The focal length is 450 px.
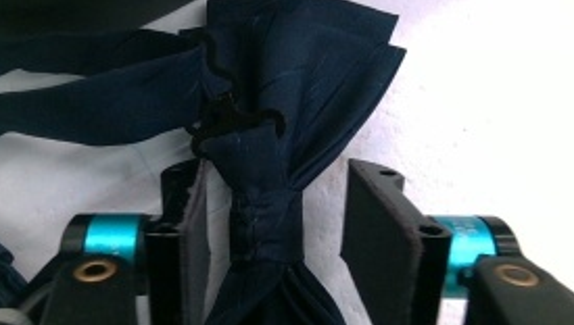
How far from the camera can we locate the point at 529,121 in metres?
0.13

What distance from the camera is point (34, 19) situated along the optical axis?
0.308 ft

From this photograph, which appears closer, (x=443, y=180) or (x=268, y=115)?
(x=268, y=115)

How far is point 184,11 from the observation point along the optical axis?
0.12 meters

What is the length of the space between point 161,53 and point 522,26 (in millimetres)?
100

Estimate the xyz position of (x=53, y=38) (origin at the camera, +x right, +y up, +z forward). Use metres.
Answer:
(-0.054, 0.029, 0.099)

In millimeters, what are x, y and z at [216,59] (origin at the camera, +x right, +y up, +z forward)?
(-17, 24, 105)

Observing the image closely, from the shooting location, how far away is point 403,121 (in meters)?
0.12

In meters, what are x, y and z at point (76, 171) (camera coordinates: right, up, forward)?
(-0.052, -0.002, 0.106)

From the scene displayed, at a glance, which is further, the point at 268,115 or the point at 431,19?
the point at 431,19

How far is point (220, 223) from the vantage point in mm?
99

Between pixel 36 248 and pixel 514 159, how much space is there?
0.12m

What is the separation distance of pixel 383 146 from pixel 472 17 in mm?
45

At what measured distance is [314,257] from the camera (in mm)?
116

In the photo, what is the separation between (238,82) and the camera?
0.347ft

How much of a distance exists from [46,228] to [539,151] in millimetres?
130

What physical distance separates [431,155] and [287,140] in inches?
1.74

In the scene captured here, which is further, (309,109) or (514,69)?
(514,69)

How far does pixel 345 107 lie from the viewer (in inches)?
4.23

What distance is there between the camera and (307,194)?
11.8 centimetres
